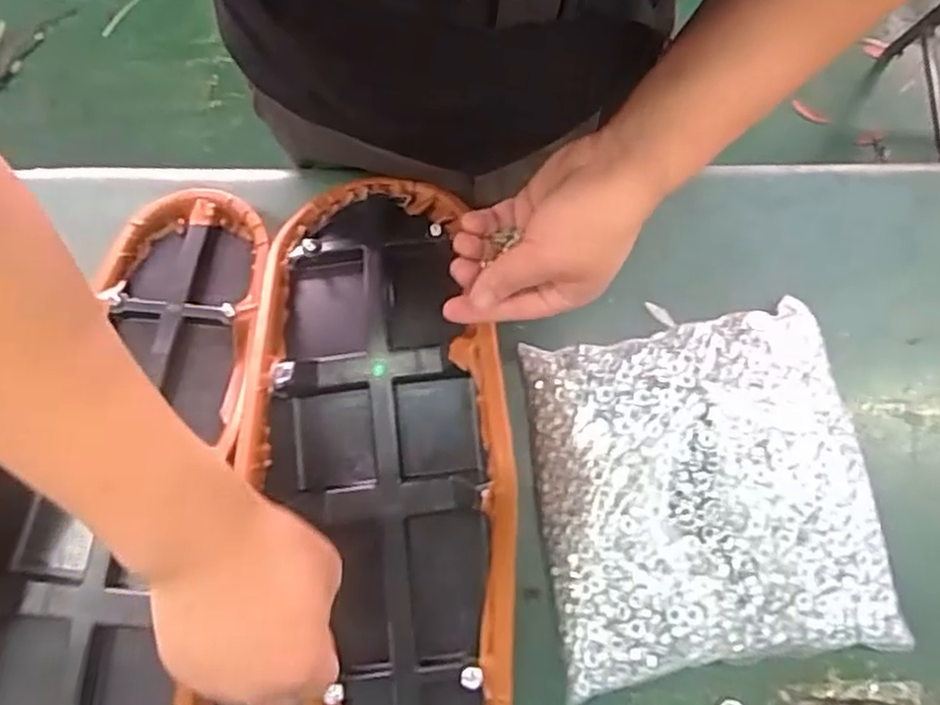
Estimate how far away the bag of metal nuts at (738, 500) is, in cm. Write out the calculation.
Edges: (677, 323), (735, 663)
Actual span ~ 26.0 cm
Span in pixels = sqrt((735 - 677)**2 + (663 - 323)**2) = 345 px
Focal length ~ 710 px
Distance from the camera = focal length * actual span / span in pixels = 710 * 26.0 / 345 = 53.5 cm
